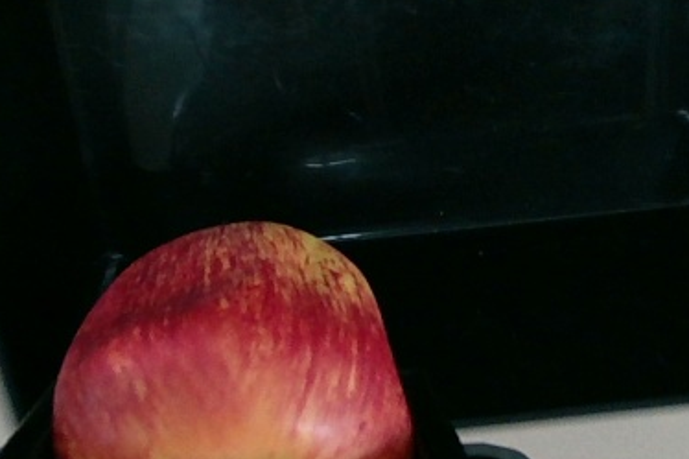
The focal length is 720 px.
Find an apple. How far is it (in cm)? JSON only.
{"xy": [234, 424], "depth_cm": 11.9}
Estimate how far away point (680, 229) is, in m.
0.297
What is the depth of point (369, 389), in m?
0.130
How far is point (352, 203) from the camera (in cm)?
30.3
